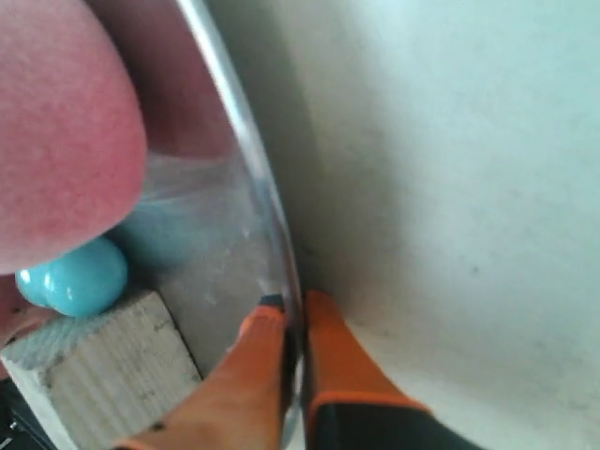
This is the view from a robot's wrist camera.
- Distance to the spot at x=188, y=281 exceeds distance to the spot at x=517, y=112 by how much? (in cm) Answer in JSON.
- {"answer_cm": 7.7}
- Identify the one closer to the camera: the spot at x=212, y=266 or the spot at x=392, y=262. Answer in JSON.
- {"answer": "spot at x=392, y=262"}
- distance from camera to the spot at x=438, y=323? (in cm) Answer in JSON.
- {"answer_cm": 10.8}
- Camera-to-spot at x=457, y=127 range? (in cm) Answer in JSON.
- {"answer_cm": 8.4}
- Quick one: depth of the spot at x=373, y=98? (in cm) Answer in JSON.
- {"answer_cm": 9.1}
